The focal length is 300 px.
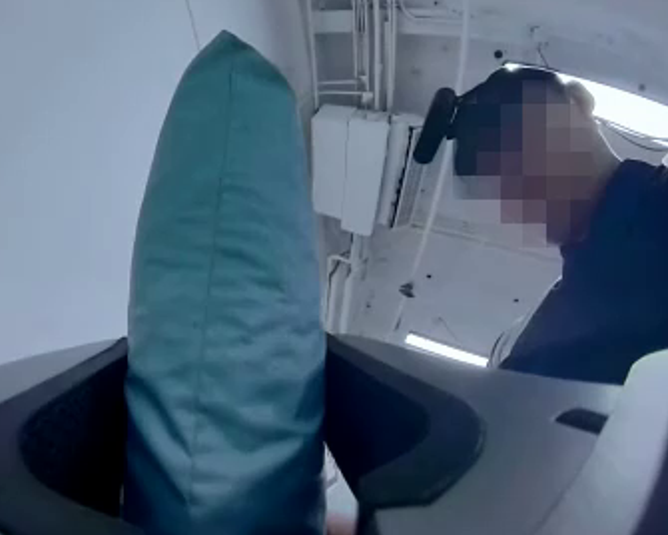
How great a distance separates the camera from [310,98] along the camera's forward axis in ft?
6.16

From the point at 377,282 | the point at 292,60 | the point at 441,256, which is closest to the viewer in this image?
the point at 292,60

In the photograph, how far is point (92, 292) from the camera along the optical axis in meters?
0.92

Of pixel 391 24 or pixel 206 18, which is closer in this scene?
pixel 206 18

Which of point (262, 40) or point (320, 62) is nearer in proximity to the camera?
point (262, 40)

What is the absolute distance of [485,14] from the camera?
1324mm

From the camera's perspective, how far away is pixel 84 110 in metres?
0.62

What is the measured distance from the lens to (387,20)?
4.765 ft

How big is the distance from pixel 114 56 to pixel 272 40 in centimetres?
105.1

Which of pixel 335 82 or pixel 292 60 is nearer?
pixel 292 60

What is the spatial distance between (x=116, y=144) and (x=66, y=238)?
379 mm

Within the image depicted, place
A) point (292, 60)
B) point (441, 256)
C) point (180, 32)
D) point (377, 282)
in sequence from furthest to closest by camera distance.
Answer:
point (377, 282) → point (441, 256) → point (292, 60) → point (180, 32)

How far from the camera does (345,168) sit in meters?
2.06

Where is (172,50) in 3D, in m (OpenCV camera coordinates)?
(-0.570, -0.819, 0.829)

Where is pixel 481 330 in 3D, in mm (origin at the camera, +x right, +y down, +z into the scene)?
(1820, 803, 3918)

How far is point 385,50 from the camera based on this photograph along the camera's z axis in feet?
5.23

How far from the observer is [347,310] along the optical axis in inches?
126.30

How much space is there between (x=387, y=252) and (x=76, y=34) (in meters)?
3.51

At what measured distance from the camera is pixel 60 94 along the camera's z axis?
523 millimetres

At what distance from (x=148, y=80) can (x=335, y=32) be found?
1.35 metres

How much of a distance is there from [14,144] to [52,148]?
0.12 m

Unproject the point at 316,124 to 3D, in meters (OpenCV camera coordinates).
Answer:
(-0.078, -0.927, 1.868)

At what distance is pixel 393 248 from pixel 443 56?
2147 millimetres
